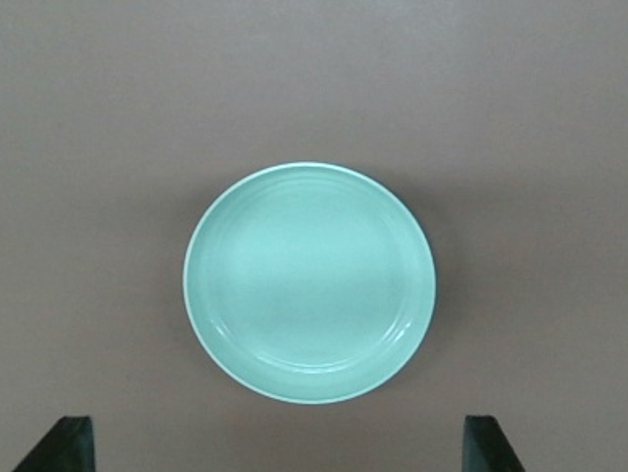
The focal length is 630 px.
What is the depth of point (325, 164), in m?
0.468
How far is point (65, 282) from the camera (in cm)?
52.2
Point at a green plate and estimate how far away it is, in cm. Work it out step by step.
Location: (309, 282)
Edge pixels: (184, 283), (435, 283)
Span in pixels = 435 − 184 = 251 px
True span ≈ 19.6 cm
Depth = focal length × true span / span in pixels = 630 × 19.6 / 251 = 49.2 cm
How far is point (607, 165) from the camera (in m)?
0.483
